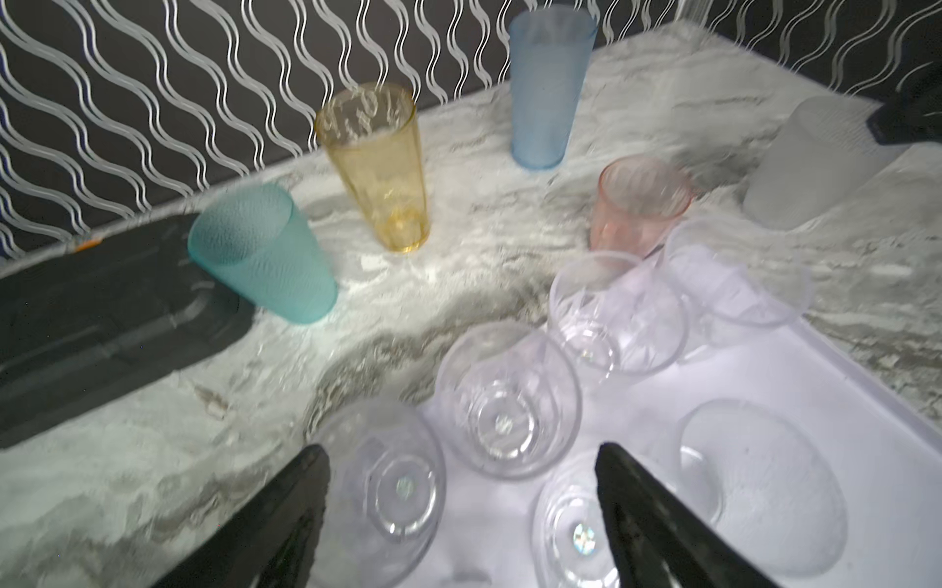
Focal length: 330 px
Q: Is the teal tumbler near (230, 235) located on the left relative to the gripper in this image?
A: yes
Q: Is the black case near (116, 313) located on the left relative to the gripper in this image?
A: yes
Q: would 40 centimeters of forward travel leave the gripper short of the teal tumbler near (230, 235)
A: no
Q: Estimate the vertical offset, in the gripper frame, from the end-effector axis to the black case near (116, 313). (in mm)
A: 61 millimeters down
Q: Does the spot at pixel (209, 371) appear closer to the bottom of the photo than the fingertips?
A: no
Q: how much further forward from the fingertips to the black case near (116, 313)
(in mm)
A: about 169 millimeters
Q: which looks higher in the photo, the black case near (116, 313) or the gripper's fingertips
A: the black case near (116, 313)
